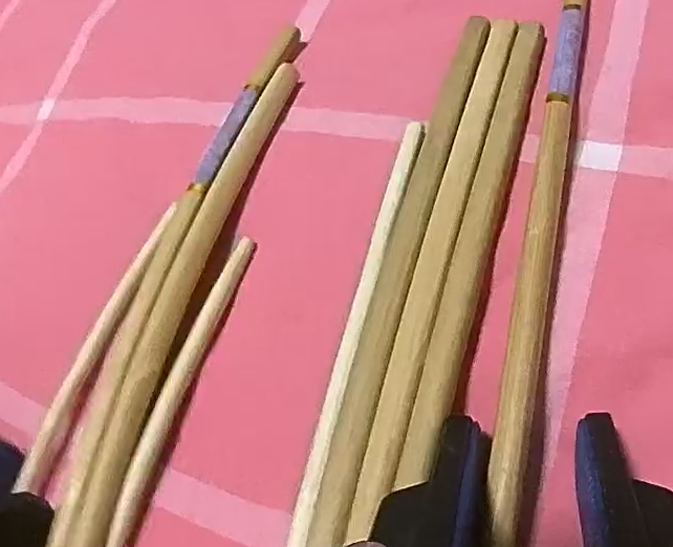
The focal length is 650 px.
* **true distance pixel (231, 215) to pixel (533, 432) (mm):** 98
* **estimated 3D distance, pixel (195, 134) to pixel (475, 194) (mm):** 97
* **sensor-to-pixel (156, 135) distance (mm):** 204
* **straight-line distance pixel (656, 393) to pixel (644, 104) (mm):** 78
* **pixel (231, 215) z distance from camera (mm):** 173
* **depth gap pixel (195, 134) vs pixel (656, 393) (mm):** 86
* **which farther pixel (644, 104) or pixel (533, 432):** pixel (644, 104)
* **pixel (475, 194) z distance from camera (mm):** 142
